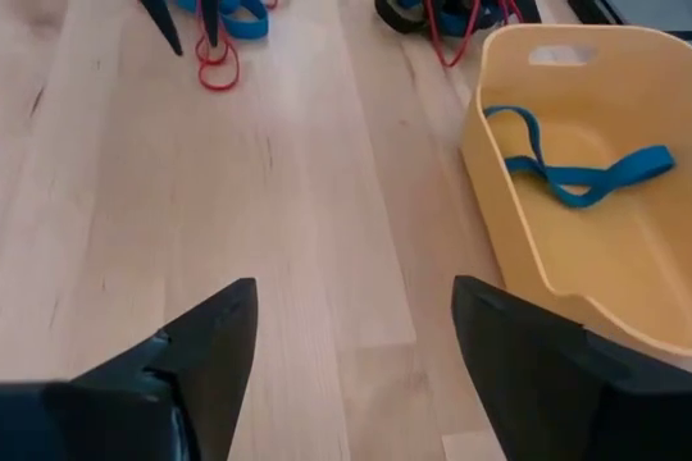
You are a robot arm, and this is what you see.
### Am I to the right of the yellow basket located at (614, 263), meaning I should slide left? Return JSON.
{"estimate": false}

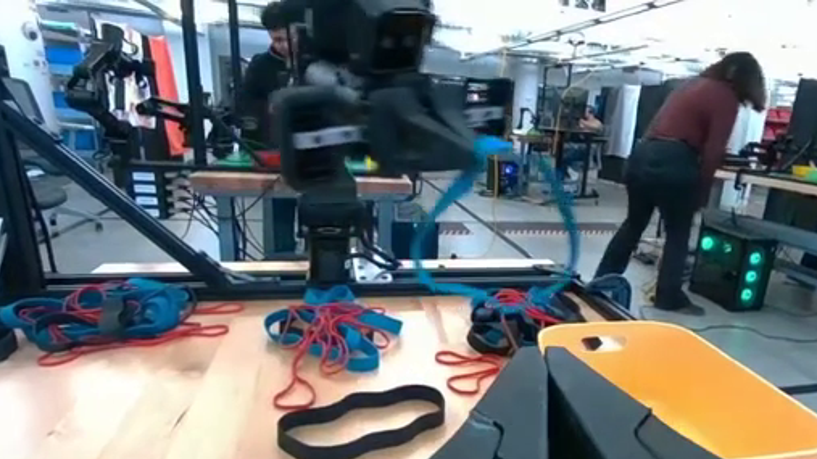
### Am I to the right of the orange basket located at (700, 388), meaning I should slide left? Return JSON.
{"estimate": false}

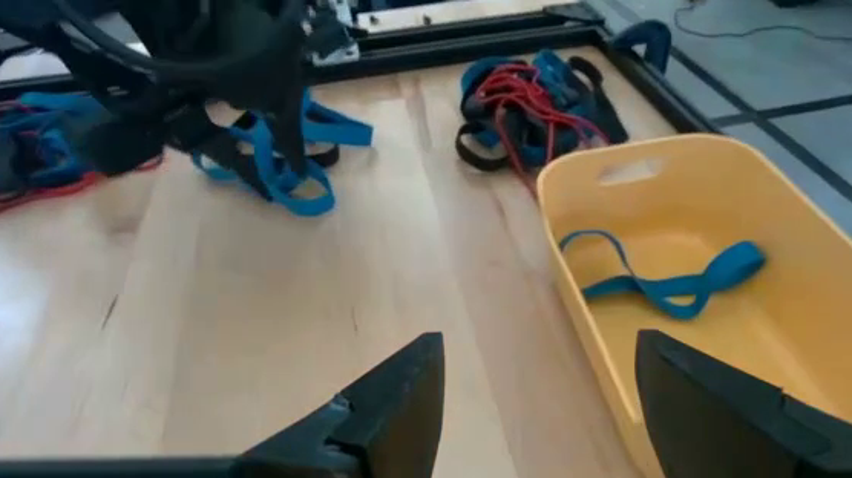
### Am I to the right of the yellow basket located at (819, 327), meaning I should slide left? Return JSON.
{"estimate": false}

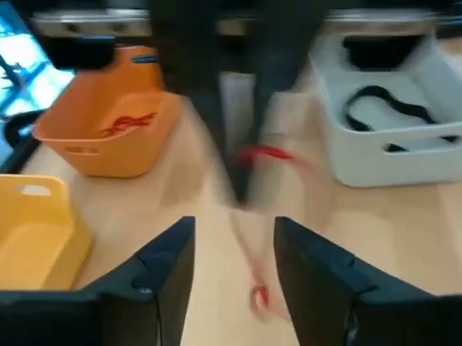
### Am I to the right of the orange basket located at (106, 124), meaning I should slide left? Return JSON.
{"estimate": true}

